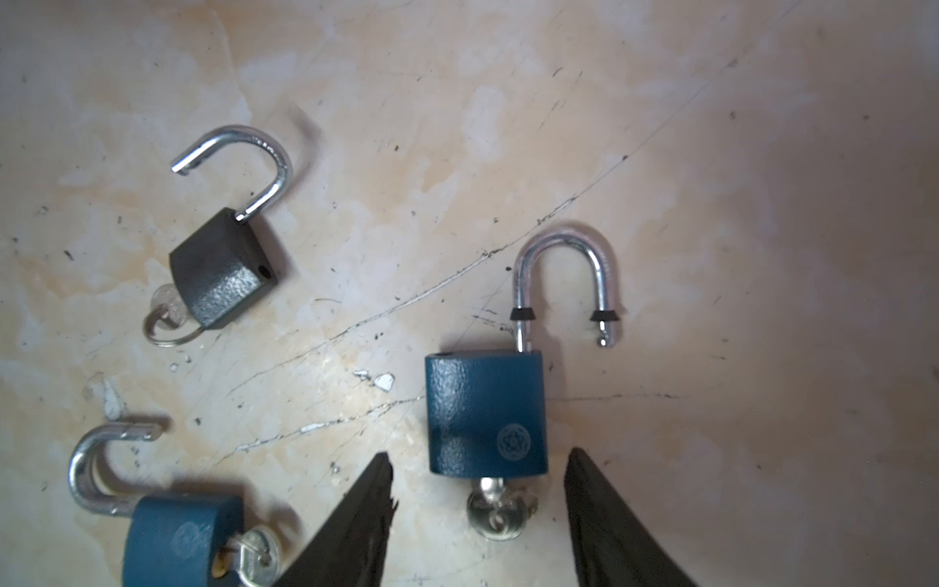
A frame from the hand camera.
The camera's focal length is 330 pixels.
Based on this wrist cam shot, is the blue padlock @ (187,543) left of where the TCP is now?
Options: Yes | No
Yes
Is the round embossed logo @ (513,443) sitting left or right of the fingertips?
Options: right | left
right
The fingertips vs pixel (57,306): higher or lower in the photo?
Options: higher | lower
lower
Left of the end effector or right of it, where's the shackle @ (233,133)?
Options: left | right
left
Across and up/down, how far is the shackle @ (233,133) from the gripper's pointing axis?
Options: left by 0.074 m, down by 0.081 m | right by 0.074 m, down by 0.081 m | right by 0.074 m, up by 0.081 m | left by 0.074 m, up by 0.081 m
left by 0.074 m, up by 0.081 m
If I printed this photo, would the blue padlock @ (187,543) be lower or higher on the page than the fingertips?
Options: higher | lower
lower
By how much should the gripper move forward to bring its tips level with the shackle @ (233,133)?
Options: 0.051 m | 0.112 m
0.051 m
